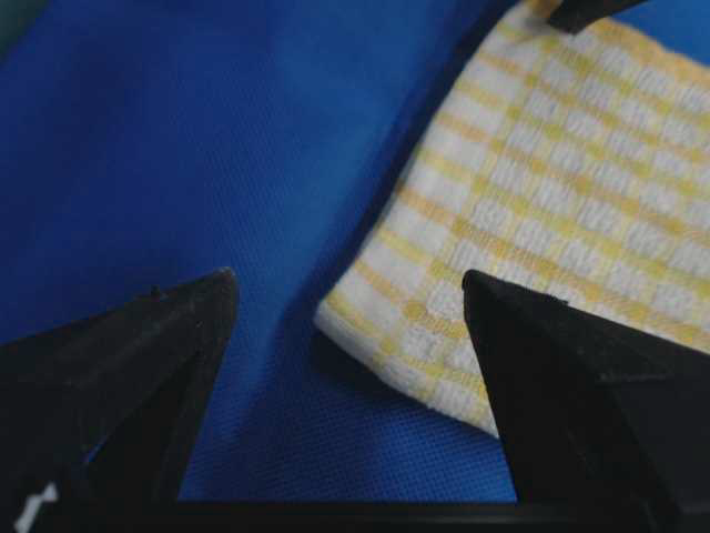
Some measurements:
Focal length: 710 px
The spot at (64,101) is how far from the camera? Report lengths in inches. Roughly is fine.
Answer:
Approximately 9 in.
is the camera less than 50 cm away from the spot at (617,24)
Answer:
Yes
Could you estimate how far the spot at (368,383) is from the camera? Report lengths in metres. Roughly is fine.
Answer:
That's 0.19 m.
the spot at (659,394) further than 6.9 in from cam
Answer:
No
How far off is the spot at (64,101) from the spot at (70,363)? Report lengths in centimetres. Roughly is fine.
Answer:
About 15 cm.
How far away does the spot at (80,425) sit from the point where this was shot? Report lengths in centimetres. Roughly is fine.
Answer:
About 9 cm from the camera.
